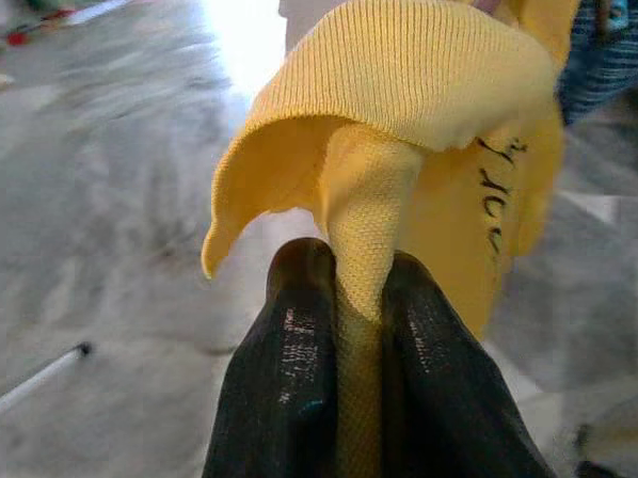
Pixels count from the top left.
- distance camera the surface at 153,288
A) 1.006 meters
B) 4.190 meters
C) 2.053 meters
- A
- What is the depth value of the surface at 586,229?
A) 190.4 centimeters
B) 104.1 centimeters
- B
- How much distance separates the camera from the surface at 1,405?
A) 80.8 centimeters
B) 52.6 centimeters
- A
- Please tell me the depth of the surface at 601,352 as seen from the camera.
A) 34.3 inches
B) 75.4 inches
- A
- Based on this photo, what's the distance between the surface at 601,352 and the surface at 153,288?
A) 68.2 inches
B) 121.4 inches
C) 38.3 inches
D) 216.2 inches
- C
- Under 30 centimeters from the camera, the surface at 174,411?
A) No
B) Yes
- A
